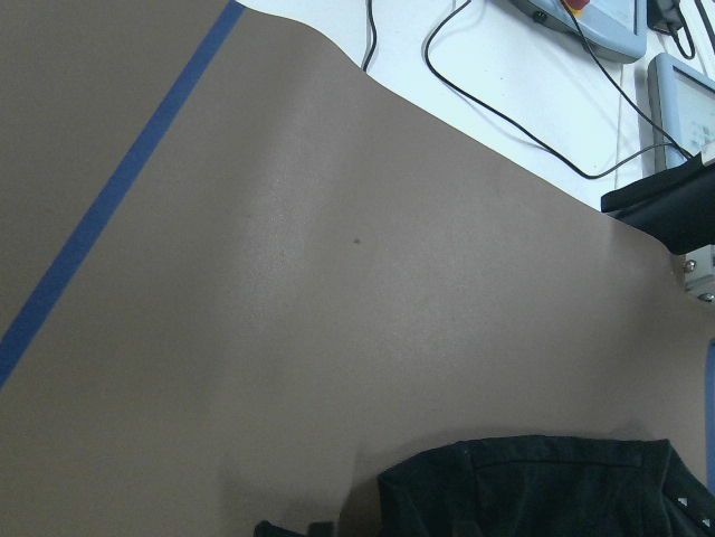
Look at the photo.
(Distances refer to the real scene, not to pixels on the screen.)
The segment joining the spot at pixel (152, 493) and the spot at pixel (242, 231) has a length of 127 millimetres.
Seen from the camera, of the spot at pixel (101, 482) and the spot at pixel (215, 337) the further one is the spot at pixel (215, 337).
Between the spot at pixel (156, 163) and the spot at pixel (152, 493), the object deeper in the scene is the spot at pixel (156, 163).
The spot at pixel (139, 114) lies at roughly 268 millimetres from the camera.
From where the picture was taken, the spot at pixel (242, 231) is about 268 millimetres away.
